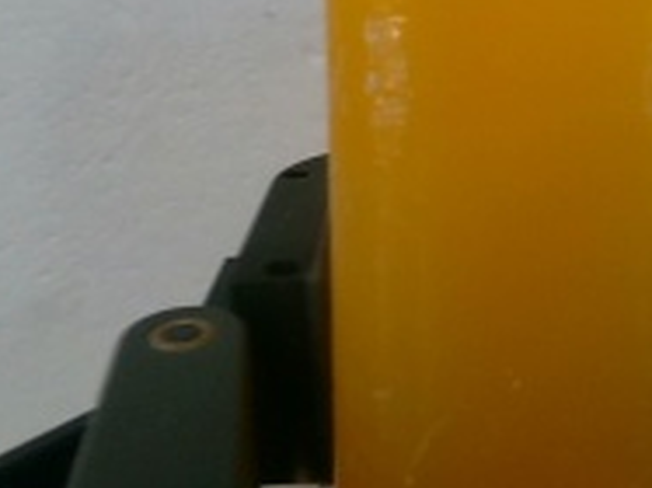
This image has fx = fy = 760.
The bar @ x=521, y=169 has a depth from the camera of 7 centimetres.
Of the spot at pixel x=294, y=311 and the spot at pixel x=71, y=402, the one in front from the camera's view is the spot at pixel x=294, y=311.
The spot at pixel x=141, y=120 has a depth from the camera of 13 centimetres.
The estimated depth of the spot at pixel x=231, y=416 from the camera is 7 centimetres.
Between the spot at pixel x=294, y=311 and the bar @ x=521, y=169, the distance is 3 centimetres.
The distance from the camera to the spot at pixel x=409, y=120 is 7 centimetres.
From the lens, the spot at pixel x=455, y=1 is about 7 centimetres away.
